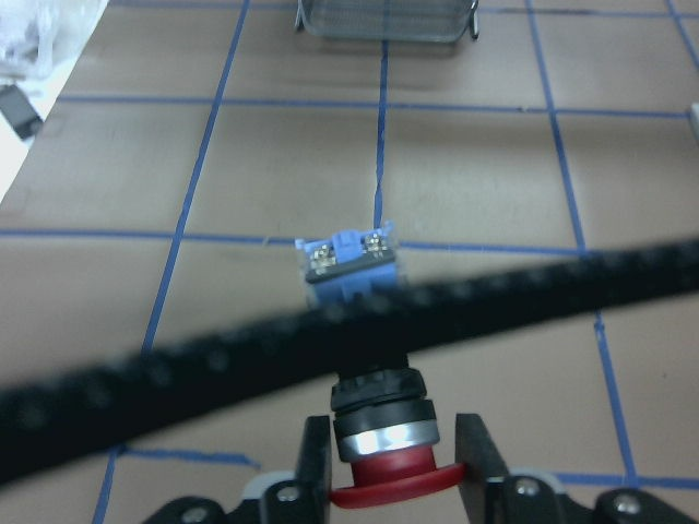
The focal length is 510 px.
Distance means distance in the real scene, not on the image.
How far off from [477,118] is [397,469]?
65.6cm

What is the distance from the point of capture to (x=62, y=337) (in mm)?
540

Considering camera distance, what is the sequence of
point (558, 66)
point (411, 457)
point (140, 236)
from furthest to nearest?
1. point (558, 66)
2. point (140, 236)
3. point (411, 457)

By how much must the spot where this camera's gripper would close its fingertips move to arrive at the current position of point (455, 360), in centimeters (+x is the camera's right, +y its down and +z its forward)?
(9.4, 4.2, 36.1)

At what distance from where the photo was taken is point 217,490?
45.7 centimetres

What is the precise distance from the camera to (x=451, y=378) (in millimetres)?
512

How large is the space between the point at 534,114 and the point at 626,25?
0.282m

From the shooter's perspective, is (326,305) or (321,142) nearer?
(326,305)

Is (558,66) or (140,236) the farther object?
(558,66)

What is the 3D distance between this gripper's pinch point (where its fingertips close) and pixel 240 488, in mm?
350

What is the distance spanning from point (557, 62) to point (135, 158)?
24.94 inches

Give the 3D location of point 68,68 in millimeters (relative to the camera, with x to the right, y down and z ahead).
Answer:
(-479, -330, 851)

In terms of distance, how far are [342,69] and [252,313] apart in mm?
423

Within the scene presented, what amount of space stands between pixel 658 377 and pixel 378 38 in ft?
2.034

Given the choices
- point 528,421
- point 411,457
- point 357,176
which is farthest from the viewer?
point 357,176

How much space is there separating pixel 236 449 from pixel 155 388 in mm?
363

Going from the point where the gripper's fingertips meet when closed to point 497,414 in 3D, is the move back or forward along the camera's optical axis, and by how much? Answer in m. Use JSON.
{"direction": "forward", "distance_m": 0.331}

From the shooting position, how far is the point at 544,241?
60.0 centimetres

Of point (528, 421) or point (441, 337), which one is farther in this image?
point (528, 421)

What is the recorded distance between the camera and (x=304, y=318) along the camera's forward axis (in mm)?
148

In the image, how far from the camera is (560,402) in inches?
19.60

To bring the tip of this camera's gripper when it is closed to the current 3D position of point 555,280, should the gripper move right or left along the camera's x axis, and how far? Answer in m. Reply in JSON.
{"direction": "right", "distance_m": 0.055}

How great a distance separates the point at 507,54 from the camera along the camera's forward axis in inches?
30.97

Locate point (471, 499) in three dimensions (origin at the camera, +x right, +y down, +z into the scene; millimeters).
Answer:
(32, 63, 136)

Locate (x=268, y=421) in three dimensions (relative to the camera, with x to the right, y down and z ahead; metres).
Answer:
(-0.081, 0.153, 0.490)

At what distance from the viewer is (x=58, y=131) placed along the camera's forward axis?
2.316ft

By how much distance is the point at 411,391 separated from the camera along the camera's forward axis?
0.141m
